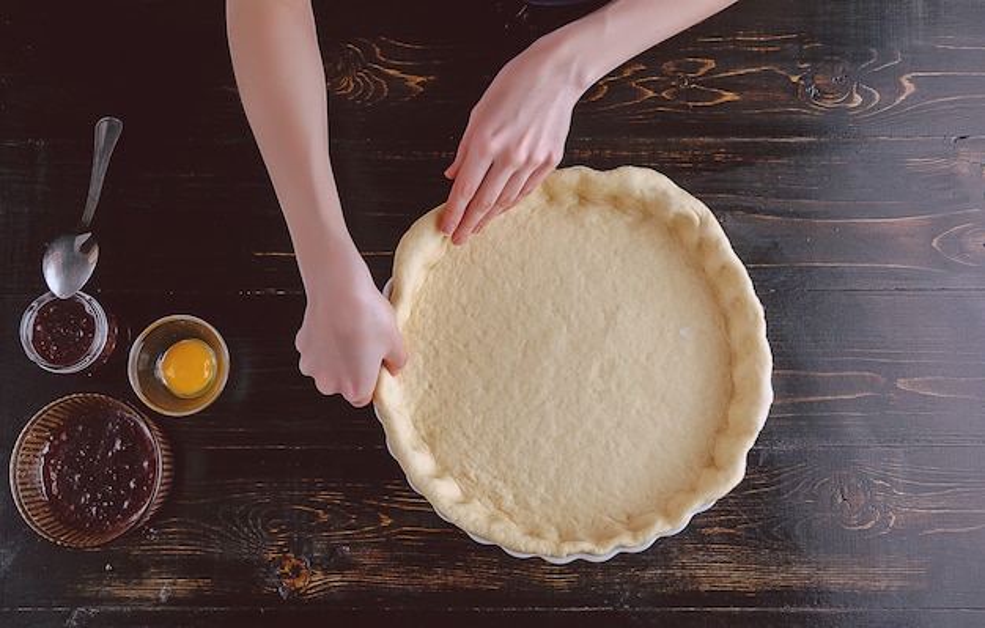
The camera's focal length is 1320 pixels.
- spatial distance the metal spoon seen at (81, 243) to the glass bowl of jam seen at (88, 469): 0.171 m
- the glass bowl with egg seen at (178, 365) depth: 0.995 m
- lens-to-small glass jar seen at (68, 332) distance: 0.989 m
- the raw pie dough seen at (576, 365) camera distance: 0.921 m
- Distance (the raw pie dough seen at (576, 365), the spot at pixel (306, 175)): 0.229 m
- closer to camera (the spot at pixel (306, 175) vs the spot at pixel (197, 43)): the spot at pixel (306, 175)
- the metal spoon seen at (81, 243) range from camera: 0.996 m
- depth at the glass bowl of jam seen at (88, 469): 0.982 m
